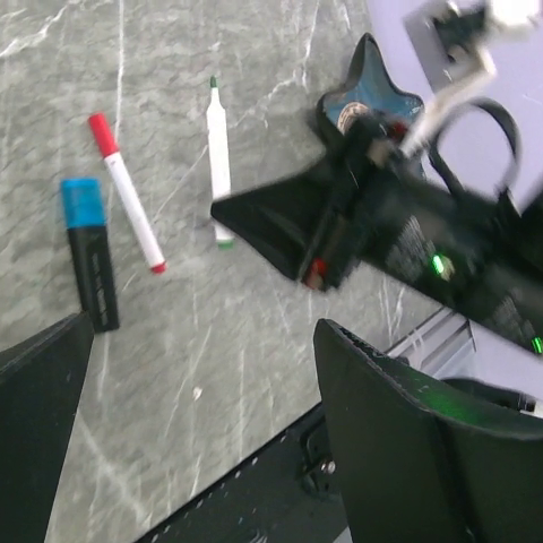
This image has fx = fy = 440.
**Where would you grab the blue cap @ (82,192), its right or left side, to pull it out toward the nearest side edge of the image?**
Left.

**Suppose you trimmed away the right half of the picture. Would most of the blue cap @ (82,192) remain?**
Yes.

